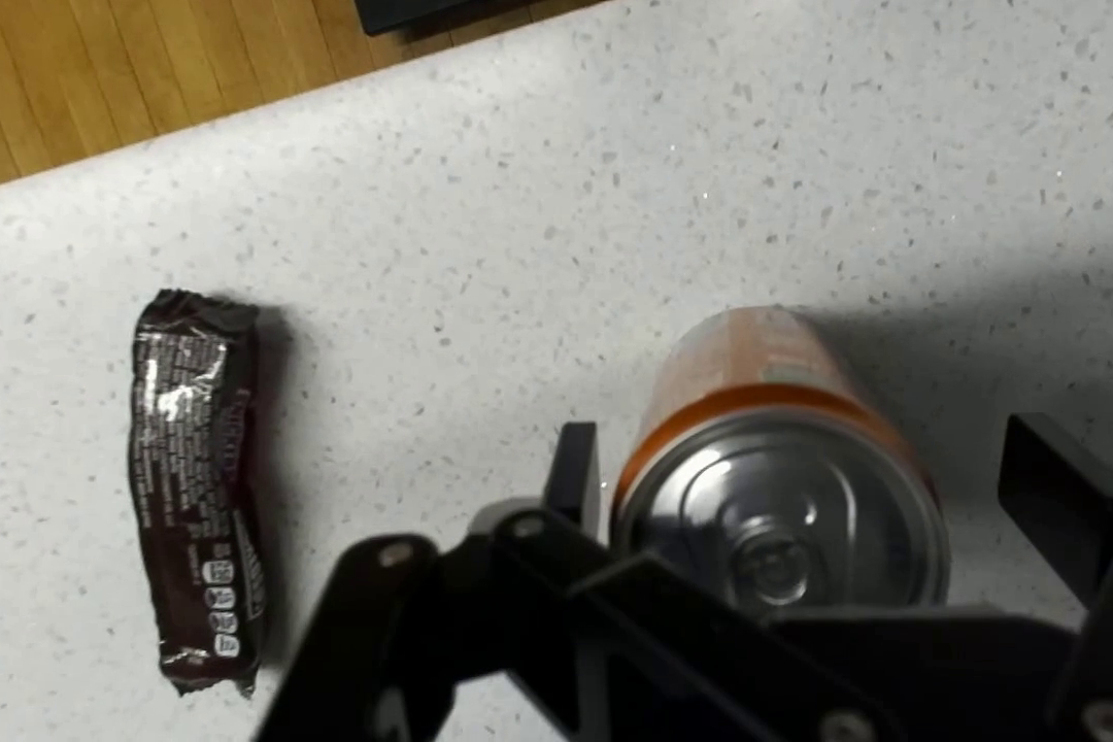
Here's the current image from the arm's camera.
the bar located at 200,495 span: 12.2 centimetres
